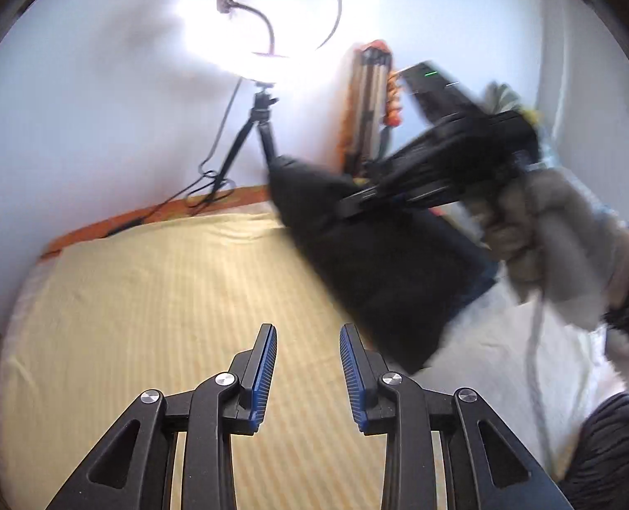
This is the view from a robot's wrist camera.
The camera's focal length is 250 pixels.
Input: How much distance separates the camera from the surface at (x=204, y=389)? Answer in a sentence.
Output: The surface at (x=204, y=389) has a depth from the camera of 0.066 m.
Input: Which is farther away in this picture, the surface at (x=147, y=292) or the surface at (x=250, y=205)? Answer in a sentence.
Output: Of the surface at (x=147, y=292) and the surface at (x=250, y=205), the one farther from the camera is the surface at (x=250, y=205).
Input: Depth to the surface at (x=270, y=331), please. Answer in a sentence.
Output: From the look of it, the surface at (x=270, y=331) is 0.106 m from the camera.
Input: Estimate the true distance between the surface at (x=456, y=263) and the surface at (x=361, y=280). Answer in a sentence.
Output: The estimated distance from the surface at (x=361, y=280) to the surface at (x=456, y=263) is 0.091 m.
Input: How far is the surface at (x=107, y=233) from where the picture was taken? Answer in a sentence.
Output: Along the camera's viewing axis, the surface at (x=107, y=233) is 0.341 m out.
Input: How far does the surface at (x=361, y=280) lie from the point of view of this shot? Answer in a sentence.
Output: Measured from the camera, the surface at (x=361, y=280) is 0.235 m away.
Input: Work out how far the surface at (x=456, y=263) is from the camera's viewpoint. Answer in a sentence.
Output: Seen from the camera, the surface at (x=456, y=263) lies at a depth of 0.178 m.
